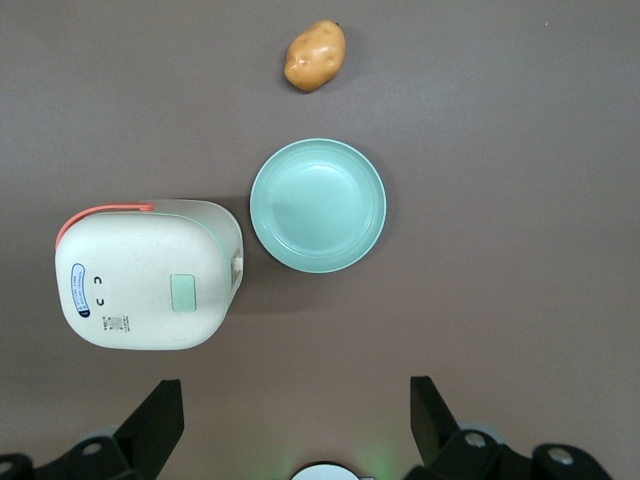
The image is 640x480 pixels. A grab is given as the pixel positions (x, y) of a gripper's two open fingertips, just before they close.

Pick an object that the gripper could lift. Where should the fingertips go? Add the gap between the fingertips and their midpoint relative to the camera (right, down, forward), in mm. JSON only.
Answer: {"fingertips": [[297, 30], [334, 86]], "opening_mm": 87, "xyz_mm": [-11, -245, 516]}

